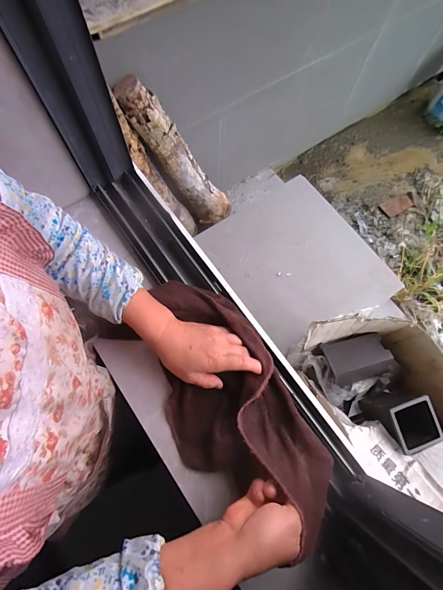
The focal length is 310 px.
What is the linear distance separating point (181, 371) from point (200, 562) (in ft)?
0.67

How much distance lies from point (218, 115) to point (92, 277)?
1.51 meters

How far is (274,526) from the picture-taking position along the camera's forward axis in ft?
1.04

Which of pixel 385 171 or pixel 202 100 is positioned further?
pixel 385 171

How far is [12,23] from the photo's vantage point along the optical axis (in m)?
0.34

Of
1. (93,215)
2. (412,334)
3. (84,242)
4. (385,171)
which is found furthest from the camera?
(385,171)

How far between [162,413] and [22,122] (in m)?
0.46

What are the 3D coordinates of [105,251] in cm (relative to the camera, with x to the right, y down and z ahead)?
(-16.0, -6.1, 42.7)

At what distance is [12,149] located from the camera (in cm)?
44.8

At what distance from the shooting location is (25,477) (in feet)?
0.76

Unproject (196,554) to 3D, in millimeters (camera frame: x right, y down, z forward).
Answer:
(-24, 253, 300)

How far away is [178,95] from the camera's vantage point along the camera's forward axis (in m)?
1.64

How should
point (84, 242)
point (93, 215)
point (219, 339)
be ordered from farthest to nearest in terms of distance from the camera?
point (93, 215) → point (219, 339) → point (84, 242)

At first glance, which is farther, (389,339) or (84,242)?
(389,339)

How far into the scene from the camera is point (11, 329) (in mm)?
223

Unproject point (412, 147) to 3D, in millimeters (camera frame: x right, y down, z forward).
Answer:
(1105, -854, 1781)

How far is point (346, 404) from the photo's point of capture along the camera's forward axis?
36.21 inches

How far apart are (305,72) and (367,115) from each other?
0.85 meters

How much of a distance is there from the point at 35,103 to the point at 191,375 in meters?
0.43

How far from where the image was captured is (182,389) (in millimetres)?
485

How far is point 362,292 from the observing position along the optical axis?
3.475 feet

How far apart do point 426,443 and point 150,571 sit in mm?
748

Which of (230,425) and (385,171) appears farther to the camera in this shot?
(385,171)
